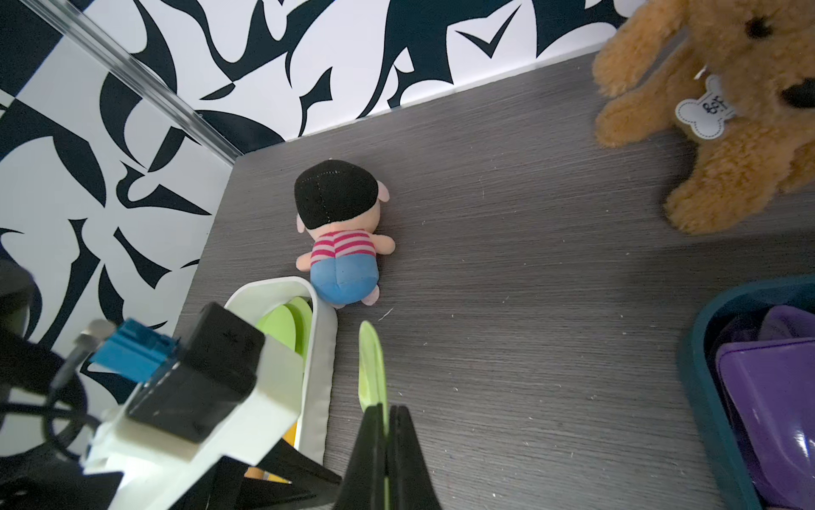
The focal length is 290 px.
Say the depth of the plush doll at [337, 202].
13.5 inches.

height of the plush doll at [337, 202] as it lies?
4.2 inches.

